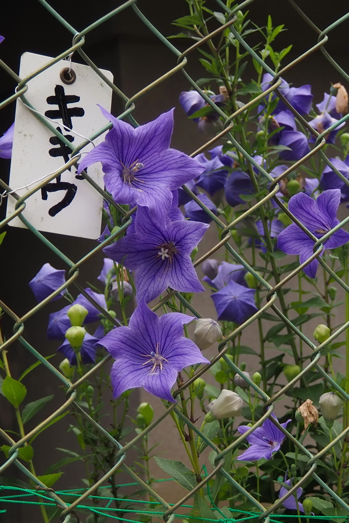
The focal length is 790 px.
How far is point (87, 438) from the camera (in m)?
0.80
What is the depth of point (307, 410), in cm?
66.8
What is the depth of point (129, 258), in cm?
56.4
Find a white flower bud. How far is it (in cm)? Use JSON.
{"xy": [225, 405], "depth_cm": 61.3}
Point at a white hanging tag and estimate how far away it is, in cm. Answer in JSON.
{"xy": [53, 152], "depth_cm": 55.6}
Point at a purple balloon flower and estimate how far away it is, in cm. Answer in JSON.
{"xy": [142, 164], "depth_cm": 56.1}
